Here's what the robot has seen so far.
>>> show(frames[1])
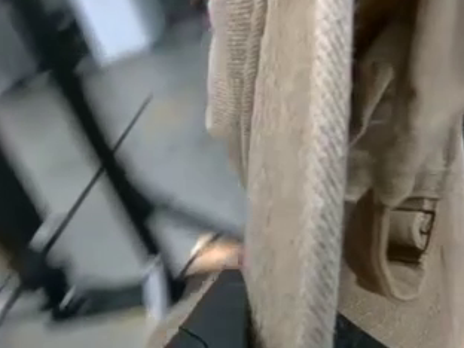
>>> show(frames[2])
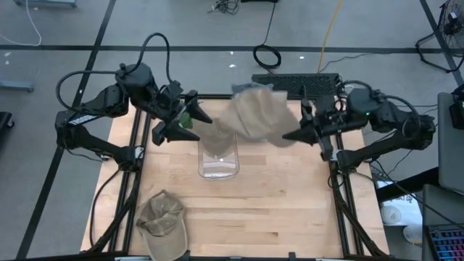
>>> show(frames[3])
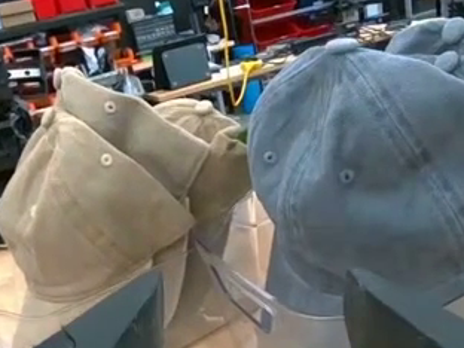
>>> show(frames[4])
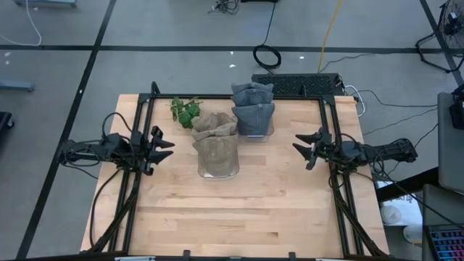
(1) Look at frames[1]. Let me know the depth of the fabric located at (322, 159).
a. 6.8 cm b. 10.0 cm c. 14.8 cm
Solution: a
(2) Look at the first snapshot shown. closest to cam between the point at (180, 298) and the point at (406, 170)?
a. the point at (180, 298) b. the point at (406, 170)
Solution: b
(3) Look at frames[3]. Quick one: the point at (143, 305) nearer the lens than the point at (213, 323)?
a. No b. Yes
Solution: b
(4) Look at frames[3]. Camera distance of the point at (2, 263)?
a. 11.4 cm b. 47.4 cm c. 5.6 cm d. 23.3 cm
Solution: b
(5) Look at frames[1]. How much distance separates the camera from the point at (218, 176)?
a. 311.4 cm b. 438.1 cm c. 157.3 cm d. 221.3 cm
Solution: a
